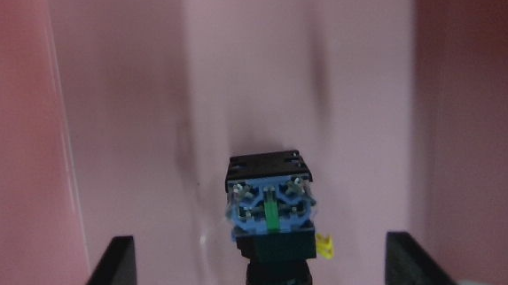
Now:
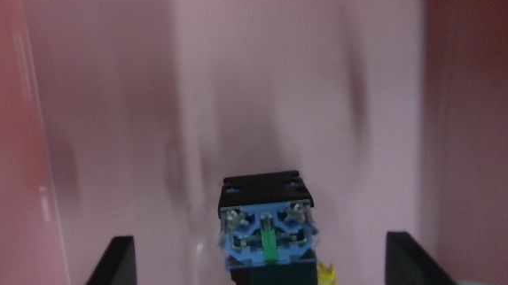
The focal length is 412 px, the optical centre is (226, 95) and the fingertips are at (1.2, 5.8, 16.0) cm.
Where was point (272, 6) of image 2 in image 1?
[275, 0]
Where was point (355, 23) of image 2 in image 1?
[352, 15]
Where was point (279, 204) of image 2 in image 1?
[281, 177]
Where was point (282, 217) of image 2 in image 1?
[283, 190]
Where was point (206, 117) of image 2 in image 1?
[213, 102]
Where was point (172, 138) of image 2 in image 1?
[182, 121]
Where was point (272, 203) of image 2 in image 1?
[274, 176]
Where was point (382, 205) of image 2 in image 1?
[376, 182]
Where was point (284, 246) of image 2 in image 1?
[285, 216]
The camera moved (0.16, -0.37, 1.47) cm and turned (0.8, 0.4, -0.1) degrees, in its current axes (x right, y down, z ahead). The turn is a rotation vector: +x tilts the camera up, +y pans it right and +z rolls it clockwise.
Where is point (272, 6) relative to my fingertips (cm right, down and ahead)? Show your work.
Match in image 1: (275, 0)
Lens distortion: small
Without the rotation = (275, 0) rotated by (-0.8, -0.4, 0.1) degrees = (272, 6)
Disparity in x = 272 − 272 = 0 px, too small to triangulate
Depth ≈ 16.0 cm
Right of the camera = (x − centre x) × depth ÷ focal length = (272 − 226) × 16.0 ÷ 412 = 1.8 cm
Down from the camera = (y − centre y) × depth ÷ focal length = (6 − 95) × 16.0 ÷ 412 = -3.5 cm
From the fingertips = (right, down, depth) − fingertips = (1.8, -3.5, 16.0) − (1.2, 5.8, 16.0) = (0.6, -9.3, 0.0) cm
Between the fingers? no
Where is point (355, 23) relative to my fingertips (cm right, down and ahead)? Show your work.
Match in image 1: (352, 15)
Lens distortion: small
Without the rotation = (352, 15) rotated by (-0.8, -0.4, 0.1) degrees = (349, 21)
Disparity in x = 349 − 355 = -6 px, too small to triangulate
Depth ≈ 16.1 cm
Right of the camera = (x − centre x) × depth ÷ focal length = (355 − 226) × 16.1 ÷ 412 = 5.0 cm
Down from the camera = (y − centre y) × depth ÷ focal length = (23 − 95) × 16.1 ÷ 412 = -2.8 cm
From the fingertips = (right, down, depth) − fingertips = (5.0, -2.8, 16.1) − (1.2, 5.8, 16.0) = (3.8, -8.6, 0.1) cm
Between the fingers? no
